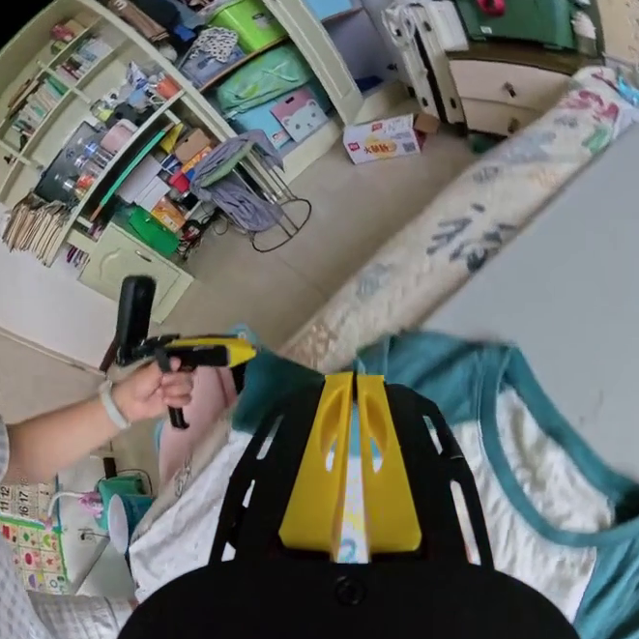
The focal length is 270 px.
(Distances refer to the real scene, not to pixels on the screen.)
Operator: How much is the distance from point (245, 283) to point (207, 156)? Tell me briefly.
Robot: Around 0.696 m, point to point.
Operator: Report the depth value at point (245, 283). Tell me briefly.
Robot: About 1.494 m.
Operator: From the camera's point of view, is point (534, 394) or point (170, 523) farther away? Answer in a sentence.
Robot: Point (170, 523) is the more distant one.
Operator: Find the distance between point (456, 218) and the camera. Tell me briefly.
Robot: Roughly 0.364 m from the viewpoint.
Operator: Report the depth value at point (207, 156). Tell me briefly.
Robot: Somewhere near 1.189 m.
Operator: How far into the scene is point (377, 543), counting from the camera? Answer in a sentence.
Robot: That's 0.047 m.
